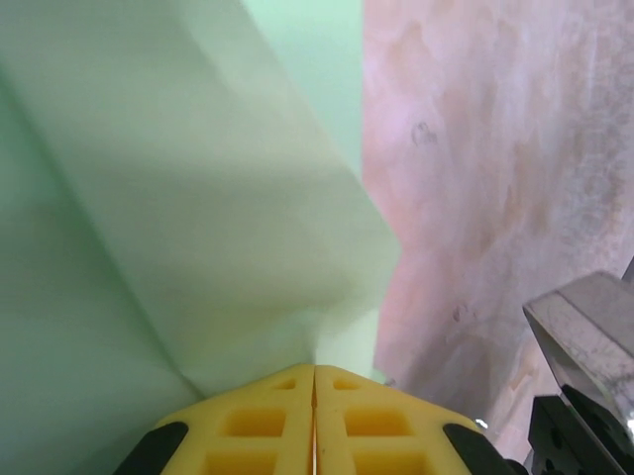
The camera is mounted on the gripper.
How much distance separates the camera from the spot at (254, 53)? Report lengths in m. Reply in plain English.
From where the picture was taken, the spot at (254, 53) is about 0.075 m away.
How much distance separates the camera from the paper at (198, 198)? Report lengths in m. Reply in plain English.
From where the picture was taken, the paper at (198, 198) is about 0.071 m away.
How much distance separates the camera from the spot at (469, 281)? Report lengths in m. Reply in plain English.
From where the picture was taken, the spot at (469, 281) is about 0.153 m away.
How much distance separates the camera from the spot at (339, 83)? Report lengths in m. Reply in plain English.
From where the picture was taken, the spot at (339, 83) is about 0.092 m away.
How much distance separates the camera from the spot at (492, 322)? Report lengths in m. Reply in plain English.
From where the picture was taken, the spot at (492, 322) is about 0.174 m away.
How much distance separates the camera from the spot at (93, 172)? Report lengths in m. Reply in plain English.
From where the picture was taken, the spot at (93, 172) is about 0.059 m away.
The spot at (515, 152) and the spot at (569, 362): which is further from the camera? Reply in plain English.
Comparing the spot at (515, 152) with the spot at (569, 362), the object at greater depth is the spot at (515, 152).
Using depth, how far is the spot at (93, 172) from the paper at (198, 198)? Report lengths in m. Reply in plain English.
The actual distance between the spot at (93, 172) and the paper at (198, 198) is close to 0.018 m.
